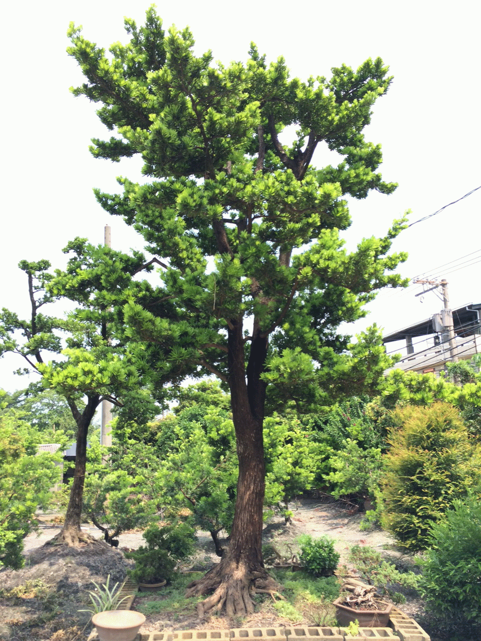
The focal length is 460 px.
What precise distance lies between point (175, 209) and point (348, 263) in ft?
8.48

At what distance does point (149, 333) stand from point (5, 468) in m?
3.75

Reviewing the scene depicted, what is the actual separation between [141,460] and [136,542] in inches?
97.3

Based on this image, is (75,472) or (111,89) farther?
(75,472)

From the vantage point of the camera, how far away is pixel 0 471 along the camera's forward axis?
733 centimetres

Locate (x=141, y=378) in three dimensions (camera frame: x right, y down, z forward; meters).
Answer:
(-1.27, 0.75, 5.91)

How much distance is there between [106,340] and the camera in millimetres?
10109

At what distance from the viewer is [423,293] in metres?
23.1

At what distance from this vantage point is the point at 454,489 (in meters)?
7.66

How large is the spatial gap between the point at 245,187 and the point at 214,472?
549cm

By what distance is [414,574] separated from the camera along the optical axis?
6.60 m

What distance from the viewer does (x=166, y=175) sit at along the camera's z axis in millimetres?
6691

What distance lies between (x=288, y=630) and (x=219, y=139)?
6158mm

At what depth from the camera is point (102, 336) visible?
10266 millimetres

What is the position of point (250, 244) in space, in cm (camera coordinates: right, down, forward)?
(14, -105, 633)

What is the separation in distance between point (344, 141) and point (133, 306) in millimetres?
4887

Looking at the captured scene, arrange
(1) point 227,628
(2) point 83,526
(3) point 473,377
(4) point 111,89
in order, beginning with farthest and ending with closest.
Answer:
(2) point 83,526, (3) point 473,377, (4) point 111,89, (1) point 227,628

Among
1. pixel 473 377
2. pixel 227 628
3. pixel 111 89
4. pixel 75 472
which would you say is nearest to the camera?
pixel 227 628

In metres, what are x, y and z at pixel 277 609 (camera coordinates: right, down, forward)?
(0.48, 3.70, 5.91)

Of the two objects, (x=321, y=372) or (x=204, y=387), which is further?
(x=204, y=387)

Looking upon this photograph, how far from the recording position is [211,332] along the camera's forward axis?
6285mm

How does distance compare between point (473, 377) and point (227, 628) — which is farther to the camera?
point (473, 377)

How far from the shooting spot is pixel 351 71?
7.38 metres
